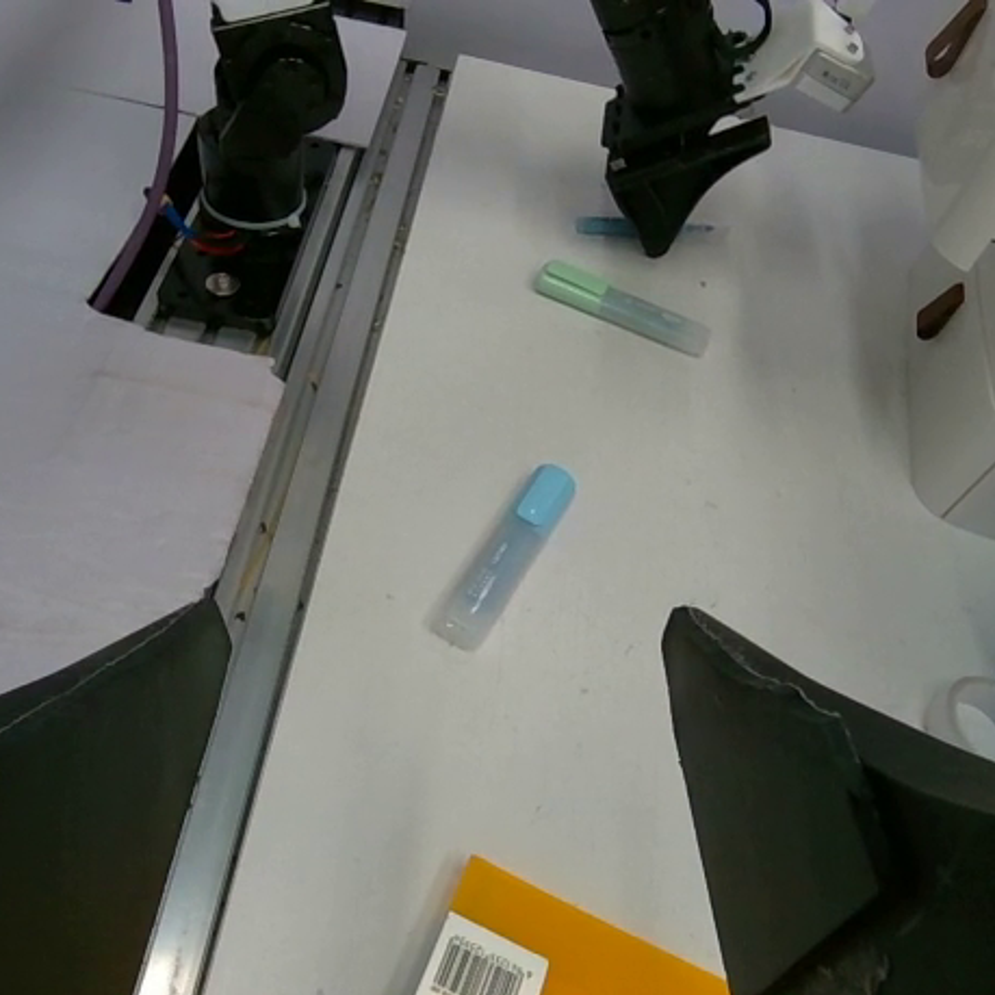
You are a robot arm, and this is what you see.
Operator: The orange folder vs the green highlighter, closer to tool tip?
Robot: the orange folder
